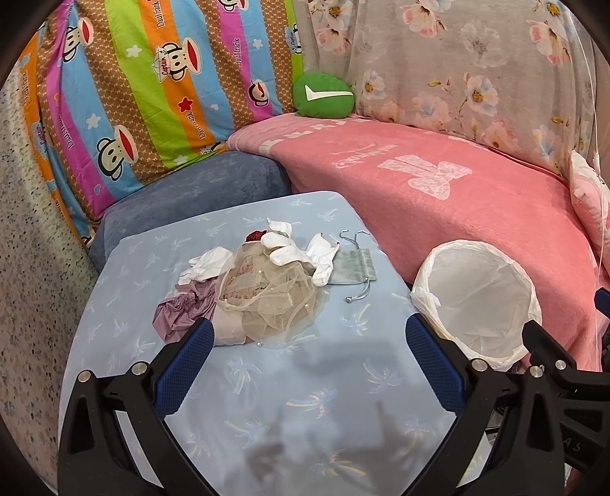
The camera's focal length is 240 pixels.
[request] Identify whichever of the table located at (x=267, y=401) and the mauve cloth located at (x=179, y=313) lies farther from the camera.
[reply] the mauve cloth
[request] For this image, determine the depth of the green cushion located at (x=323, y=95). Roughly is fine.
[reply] 109 cm
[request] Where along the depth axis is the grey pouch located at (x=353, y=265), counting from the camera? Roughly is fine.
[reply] 38 cm
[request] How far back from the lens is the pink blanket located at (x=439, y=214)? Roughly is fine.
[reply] 43 cm
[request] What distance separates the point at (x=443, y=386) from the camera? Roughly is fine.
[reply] 7 cm
